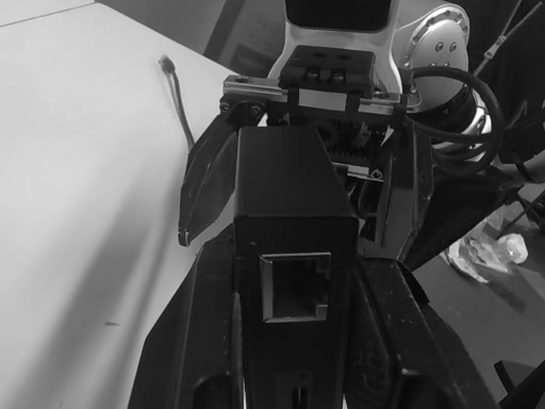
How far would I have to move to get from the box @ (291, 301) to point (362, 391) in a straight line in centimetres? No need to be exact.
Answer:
2 cm.
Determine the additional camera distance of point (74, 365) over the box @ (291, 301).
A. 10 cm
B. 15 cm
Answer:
A.
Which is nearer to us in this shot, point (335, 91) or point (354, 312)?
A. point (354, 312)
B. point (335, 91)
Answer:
A.
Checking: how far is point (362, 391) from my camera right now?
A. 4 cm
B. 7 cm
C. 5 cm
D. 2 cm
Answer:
B.
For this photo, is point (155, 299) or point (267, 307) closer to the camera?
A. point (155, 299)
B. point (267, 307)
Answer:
B.
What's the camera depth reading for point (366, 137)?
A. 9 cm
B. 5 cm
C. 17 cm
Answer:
C.
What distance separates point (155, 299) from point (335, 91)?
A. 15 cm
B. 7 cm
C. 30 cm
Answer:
A.
